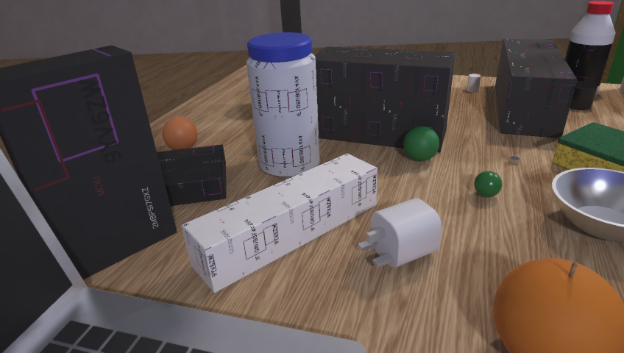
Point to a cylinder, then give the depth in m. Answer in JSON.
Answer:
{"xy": [583, 95], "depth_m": 0.595}

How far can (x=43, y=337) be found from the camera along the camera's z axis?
28.9cm

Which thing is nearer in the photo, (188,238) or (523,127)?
(188,238)

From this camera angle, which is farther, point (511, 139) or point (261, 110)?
point (511, 139)

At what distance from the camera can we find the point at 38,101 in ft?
0.944

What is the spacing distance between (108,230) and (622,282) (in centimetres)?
40.0

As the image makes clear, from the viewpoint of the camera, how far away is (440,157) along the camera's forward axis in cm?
50.7

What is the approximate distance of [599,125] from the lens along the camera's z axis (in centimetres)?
48.8

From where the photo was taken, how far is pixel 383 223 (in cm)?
34.0

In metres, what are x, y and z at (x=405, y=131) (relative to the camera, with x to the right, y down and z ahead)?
(0.112, -0.054, 0.517)

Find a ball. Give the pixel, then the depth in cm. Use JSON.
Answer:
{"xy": [488, 184], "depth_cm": 41.4}

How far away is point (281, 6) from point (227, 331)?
2.171 m

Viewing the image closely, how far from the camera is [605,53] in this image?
0.615m

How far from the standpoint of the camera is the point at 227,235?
0.324 m

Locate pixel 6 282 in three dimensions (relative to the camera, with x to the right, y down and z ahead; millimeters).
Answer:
(-194, 67, 276)

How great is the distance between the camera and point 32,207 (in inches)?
11.67

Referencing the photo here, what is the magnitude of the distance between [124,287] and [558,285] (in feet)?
0.999

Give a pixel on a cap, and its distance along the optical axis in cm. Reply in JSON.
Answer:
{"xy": [473, 83], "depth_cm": 67.9}

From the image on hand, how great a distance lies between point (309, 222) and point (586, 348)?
0.213 m

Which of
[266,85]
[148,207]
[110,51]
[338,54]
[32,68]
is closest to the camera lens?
[32,68]
